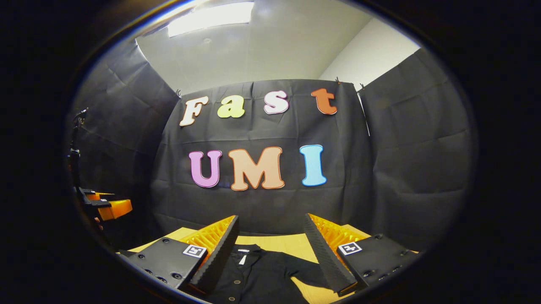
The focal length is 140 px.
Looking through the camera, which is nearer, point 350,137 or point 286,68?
point 350,137

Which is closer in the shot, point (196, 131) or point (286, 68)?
point (196, 131)

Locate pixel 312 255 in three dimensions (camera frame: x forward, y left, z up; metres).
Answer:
(0.495, -0.211, -0.479)

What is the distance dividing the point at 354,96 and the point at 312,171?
0.95 m

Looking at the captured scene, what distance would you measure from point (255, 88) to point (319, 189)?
3.494 ft

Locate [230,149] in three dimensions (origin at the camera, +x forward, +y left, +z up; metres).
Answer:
(0.950, 0.256, 0.126)

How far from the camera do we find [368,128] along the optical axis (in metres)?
0.96

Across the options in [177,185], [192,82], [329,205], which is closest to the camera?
[329,205]

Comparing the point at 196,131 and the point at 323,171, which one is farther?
the point at 196,131

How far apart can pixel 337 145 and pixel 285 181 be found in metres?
0.47

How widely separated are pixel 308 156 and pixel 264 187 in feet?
1.23

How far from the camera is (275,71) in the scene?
6.502 feet

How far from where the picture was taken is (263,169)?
0.91 metres

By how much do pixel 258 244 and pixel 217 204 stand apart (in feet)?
1.42

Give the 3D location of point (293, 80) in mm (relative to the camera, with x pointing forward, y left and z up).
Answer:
(1042, -239, 889)

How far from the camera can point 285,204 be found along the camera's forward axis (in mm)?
864

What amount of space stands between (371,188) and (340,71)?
1.98m

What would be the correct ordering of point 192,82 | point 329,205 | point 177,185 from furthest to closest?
point 192,82, point 177,185, point 329,205

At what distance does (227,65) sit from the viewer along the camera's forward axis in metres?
1.66

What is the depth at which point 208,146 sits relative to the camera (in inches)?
38.03

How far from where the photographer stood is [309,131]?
3.068 feet

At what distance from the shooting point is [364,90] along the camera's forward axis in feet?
3.15

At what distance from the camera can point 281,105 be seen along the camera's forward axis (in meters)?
0.99
